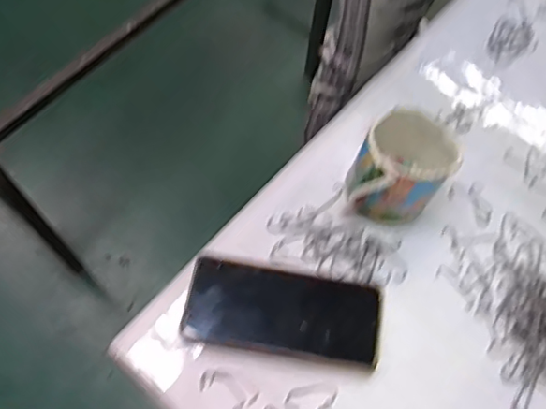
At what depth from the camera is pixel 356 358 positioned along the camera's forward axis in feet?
1.52

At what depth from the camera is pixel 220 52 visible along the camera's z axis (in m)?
1.57

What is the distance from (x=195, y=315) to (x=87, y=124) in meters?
1.15

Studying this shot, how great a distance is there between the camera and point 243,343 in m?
0.47

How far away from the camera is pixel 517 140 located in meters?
0.57

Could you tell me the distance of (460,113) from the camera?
58.2cm

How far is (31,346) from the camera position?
125.9 cm

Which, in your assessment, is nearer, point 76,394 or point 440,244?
point 440,244

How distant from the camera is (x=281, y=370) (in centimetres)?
46.0

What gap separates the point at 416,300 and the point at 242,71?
1.20 metres

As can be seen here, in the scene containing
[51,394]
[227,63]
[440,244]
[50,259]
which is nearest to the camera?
[440,244]

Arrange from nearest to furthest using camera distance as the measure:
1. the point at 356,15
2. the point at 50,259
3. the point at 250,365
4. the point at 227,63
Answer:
the point at 250,365 → the point at 356,15 → the point at 50,259 → the point at 227,63

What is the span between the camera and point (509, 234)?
0.52m

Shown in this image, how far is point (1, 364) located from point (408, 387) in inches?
42.88

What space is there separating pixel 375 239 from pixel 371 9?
59.0 cm

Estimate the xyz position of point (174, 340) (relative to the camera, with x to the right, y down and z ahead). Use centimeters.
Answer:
(-8.5, 11.7, 47.1)

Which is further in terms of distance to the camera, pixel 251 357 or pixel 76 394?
pixel 76 394

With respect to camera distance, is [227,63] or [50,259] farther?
[227,63]

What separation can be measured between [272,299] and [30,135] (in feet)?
3.94

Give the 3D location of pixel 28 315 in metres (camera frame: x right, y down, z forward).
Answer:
(-0.582, 0.265, 1.298)

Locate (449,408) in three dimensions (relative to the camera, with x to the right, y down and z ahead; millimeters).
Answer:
(145, 168, 451)

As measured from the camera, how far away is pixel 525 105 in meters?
0.59

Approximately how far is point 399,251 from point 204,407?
223 millimetres
